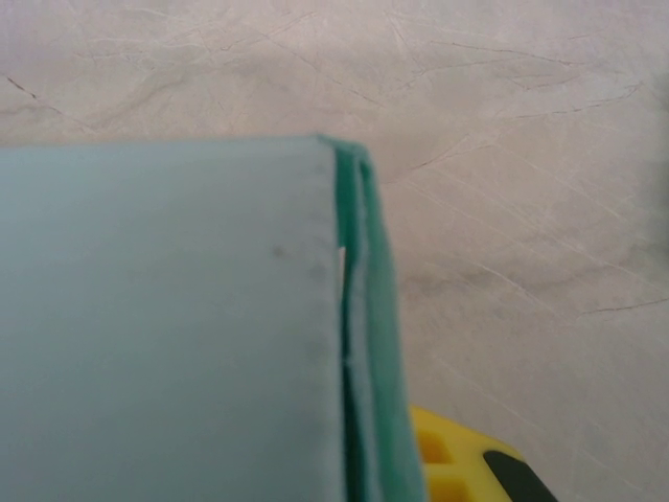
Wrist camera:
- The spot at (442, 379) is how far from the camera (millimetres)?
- about 120 millimetres
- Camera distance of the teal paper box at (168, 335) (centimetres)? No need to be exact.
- about 12 centimetres
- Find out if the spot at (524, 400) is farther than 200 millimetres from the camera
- no
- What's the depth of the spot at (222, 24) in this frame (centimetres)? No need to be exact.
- about 18 centimetres
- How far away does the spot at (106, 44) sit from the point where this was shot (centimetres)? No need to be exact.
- about 17 centimetres
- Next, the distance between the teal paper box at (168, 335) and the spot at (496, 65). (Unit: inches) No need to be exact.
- about 6 inches
